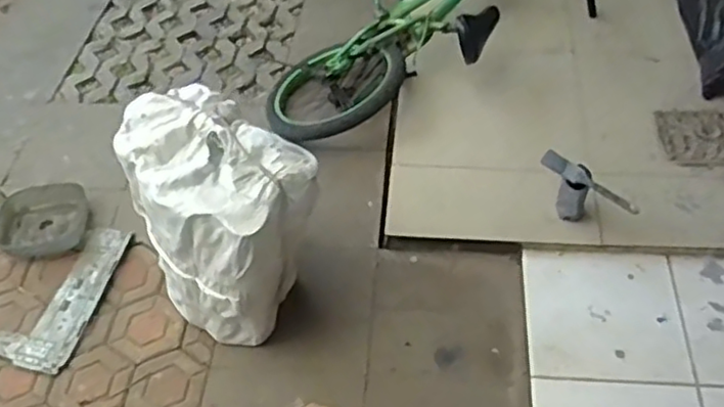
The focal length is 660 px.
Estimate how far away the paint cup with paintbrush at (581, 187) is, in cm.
188.0
